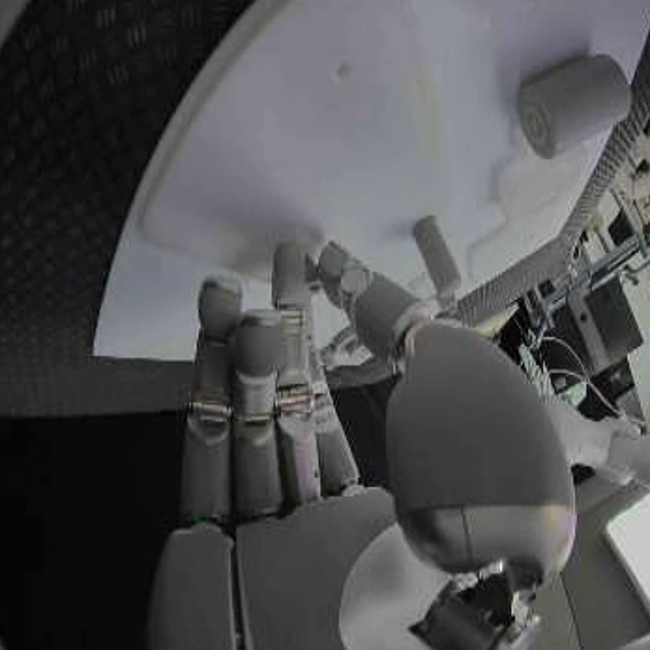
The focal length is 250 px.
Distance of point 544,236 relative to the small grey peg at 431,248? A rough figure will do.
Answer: 25 cm.
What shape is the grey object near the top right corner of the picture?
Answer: Cylinder
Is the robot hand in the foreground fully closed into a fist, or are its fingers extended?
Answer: Fingers extended
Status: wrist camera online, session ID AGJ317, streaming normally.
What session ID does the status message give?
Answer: AGJ317
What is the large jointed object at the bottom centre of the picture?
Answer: A robotic hand
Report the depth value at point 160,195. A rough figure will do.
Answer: 7 cm.
